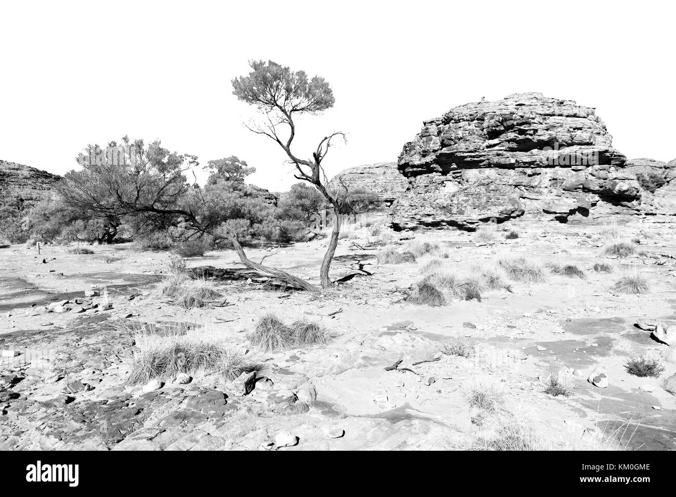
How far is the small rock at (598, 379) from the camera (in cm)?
416.8
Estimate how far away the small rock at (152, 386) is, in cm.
395.3
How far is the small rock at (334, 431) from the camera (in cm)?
313.3
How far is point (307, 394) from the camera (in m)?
3.900
